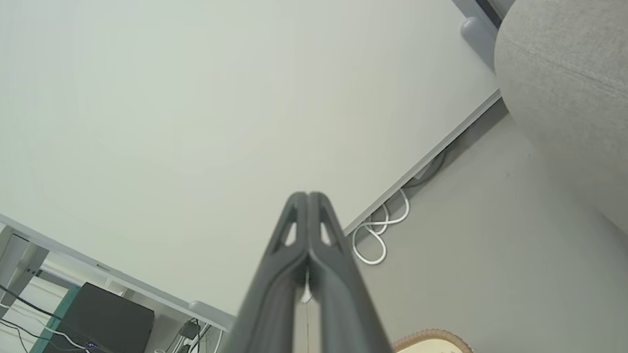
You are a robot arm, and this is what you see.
What's the camera depth reading for the spot at pixel column 241, row 7? -> 58.4 cm
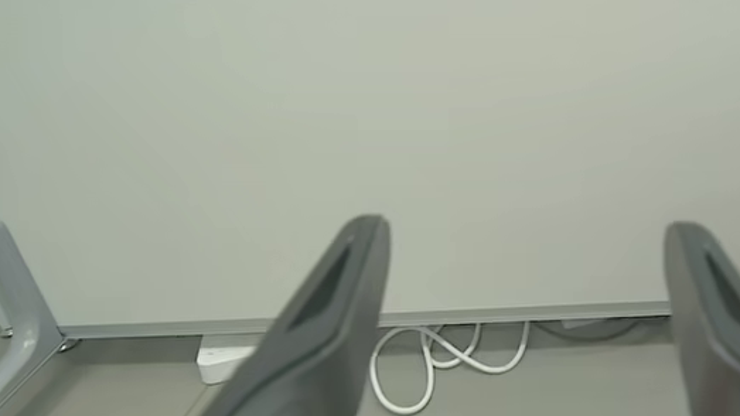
What's the camera depth reading for the spot at pixel column 585, row 84? -> 65.6 cm
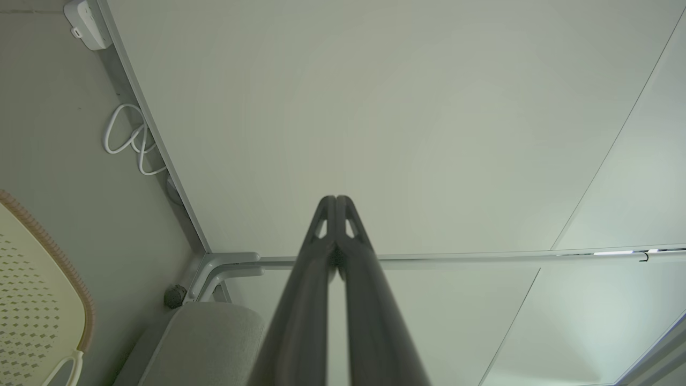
What's the camera depth reading for the spot at pixel column 61, row 27? -> 47.6 cm
